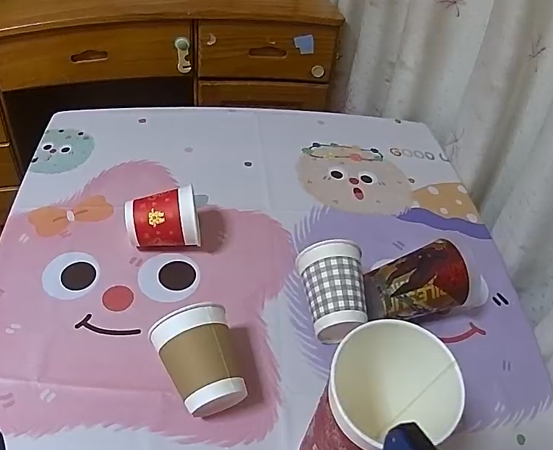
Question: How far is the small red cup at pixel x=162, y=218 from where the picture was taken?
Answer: 49.5 centimeters

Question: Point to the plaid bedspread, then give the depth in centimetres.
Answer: The camera can't see the plaid bedspread from here.

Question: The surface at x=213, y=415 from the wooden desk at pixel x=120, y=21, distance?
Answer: 93.0 centimeters

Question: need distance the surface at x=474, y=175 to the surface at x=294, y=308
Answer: 41.9 centimeters

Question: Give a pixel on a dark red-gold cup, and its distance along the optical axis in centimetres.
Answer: x=418, y=279, 46.4 centimeters

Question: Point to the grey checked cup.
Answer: x=331, y=290

